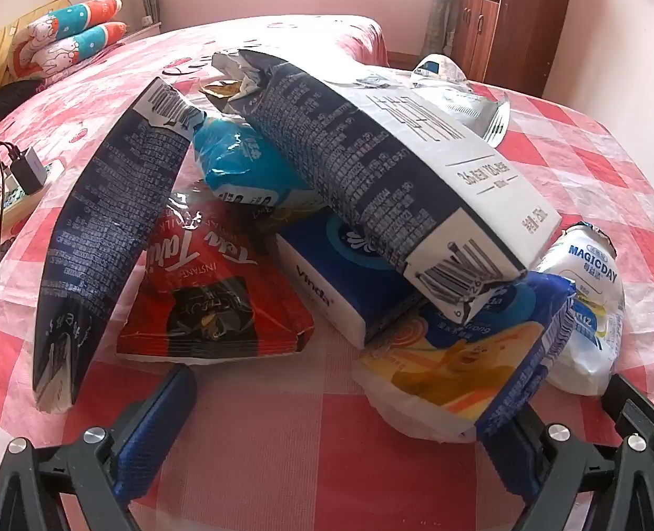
which of the blue Vinda tissue pack at [337, 274] and the flattened milk carton at [385, 169] does the camera see from farther away
the blue Vinda tissue pack
Find the depth of the white MAGICDAY pouch at [590, 311]. (in centimetres)
I'd say 11.0 centimetres.
How much distance lies between the red-and-white checked table at [311, 463] and the point at [540, 366], point to point? (in centimetres)
They're about 8.1 centimetres apart.
I'd like the distance from the camera to the red instant-milk-tea pouch at [222, 300]. (in centimetres)
Approximately 11.1 centimetres.
The blue-and-yellow snack bag at [469, 363] to the red instant-milk-tea pouch at [222, 300], how far? (in centimetres)
~8.5 centimetres
Can you measure the flattened milk carton at [385, 169] to the blue Vinda tissue pack at [337, 274]? (in centimetres)
About 4.5 centimetres apart.
